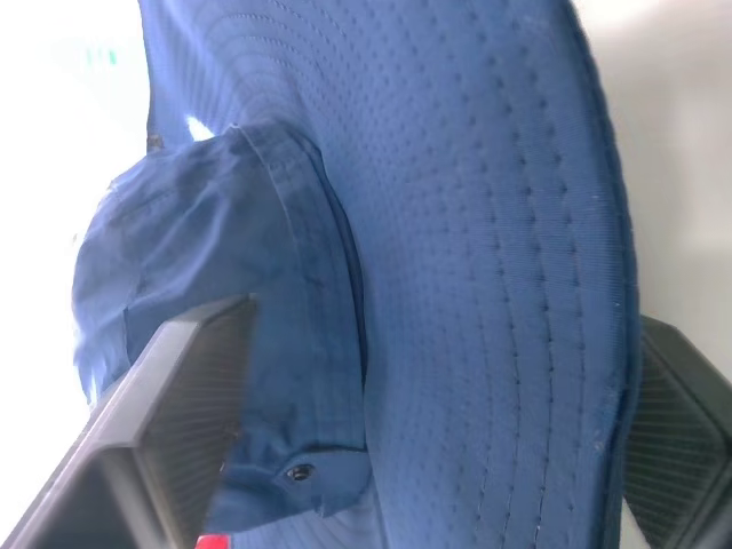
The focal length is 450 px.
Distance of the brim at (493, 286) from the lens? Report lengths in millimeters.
I'd estimate 73 mm.
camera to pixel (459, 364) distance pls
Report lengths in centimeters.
Somewhere near 8.5 cm.
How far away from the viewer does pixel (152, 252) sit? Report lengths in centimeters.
15.5 cm from the camera.
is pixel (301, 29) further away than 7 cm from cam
yep
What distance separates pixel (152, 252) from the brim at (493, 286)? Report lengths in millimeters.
It comes to 125 mm.
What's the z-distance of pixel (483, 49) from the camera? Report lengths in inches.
2.5 in from the camera.
